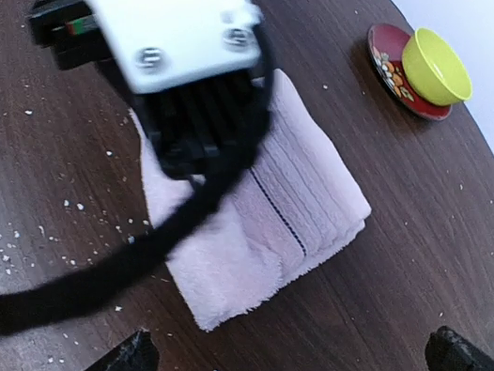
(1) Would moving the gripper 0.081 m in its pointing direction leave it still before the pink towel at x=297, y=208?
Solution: yes
